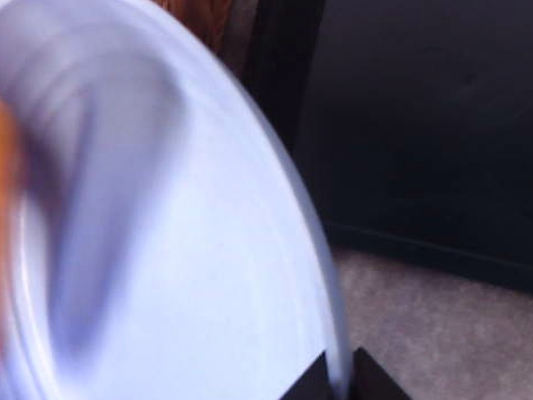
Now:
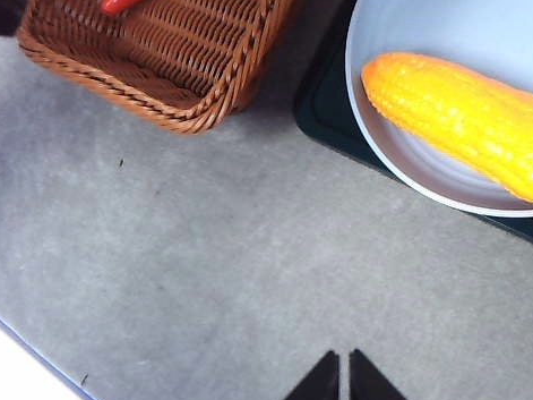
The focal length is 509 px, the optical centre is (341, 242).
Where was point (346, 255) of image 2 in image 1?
hidden
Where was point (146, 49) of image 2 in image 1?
hidden
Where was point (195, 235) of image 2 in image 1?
hidden
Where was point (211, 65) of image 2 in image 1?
hidden
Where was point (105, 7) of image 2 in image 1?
hidden
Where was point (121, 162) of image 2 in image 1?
hidden
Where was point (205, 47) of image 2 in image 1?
hidden
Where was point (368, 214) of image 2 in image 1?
hidden
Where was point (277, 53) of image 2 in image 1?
hidden
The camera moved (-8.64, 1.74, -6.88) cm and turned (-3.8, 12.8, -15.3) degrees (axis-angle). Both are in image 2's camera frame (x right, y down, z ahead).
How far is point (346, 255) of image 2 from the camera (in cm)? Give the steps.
Same point in image 1: hidden, so can't triangulate
Estimated depth ≈ 31.3 cm
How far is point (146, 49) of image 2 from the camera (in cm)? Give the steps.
Same point in image 1: hidden, so can't triangulate
Estimated depth ≈ 37.8 cm
